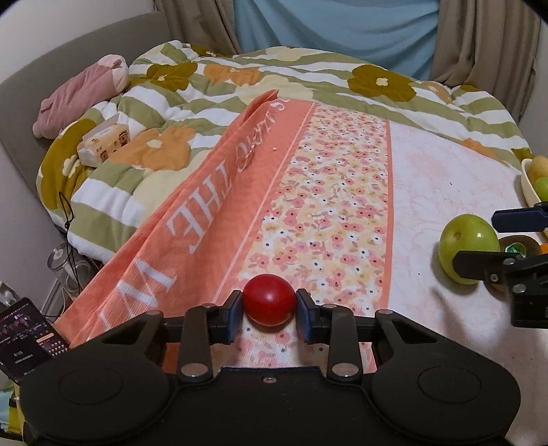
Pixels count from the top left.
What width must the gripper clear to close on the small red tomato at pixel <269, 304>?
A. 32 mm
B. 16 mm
A
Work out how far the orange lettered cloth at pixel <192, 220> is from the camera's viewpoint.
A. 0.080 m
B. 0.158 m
B
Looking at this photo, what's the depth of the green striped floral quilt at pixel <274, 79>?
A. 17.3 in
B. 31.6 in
B
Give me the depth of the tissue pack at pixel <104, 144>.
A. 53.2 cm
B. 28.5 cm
A
